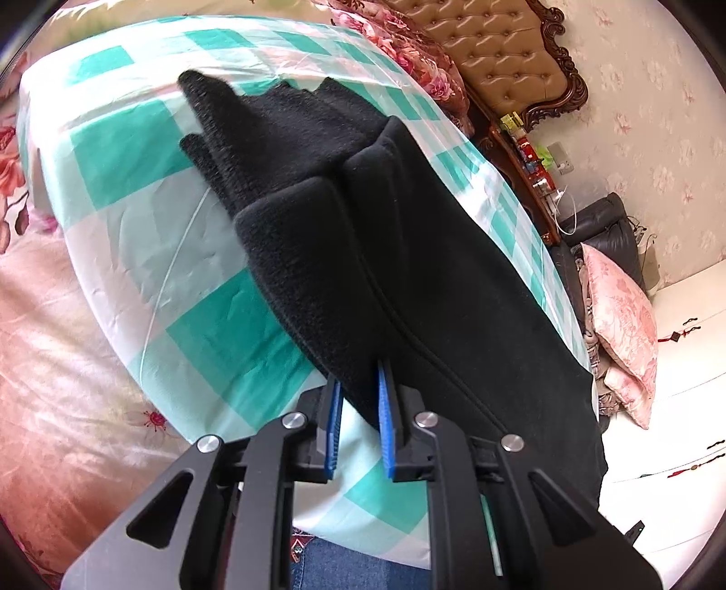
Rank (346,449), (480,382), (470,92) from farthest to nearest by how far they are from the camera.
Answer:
1. (470,92)
2. (480,382)
3. (346,449)

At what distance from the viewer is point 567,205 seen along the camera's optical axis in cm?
107.1

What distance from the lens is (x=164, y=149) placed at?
0.10 meters

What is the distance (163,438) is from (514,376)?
0.30 m

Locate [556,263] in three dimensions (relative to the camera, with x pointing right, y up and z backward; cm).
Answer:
(77.7, 14.5, -91.7)

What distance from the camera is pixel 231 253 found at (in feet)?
0.37

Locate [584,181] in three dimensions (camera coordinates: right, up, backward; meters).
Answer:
(1.205, 0.639, -1.053)

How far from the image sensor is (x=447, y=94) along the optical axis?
75.2 centimetres

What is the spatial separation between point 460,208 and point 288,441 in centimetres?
21.0

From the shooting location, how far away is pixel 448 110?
835mm

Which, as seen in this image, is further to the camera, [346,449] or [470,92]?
[470,92]

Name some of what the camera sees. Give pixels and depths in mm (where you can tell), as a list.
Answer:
- green-and-white checked cloth (136,150)
- black pants (363,254)
- cuffs (204,105): 76 mm

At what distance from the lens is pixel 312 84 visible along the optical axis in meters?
0.18

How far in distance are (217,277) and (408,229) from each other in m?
0.11

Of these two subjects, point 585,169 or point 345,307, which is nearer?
point 345,307

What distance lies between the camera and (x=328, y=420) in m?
0.08

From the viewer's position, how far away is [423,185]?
0.18m

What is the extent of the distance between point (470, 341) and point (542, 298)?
284mm
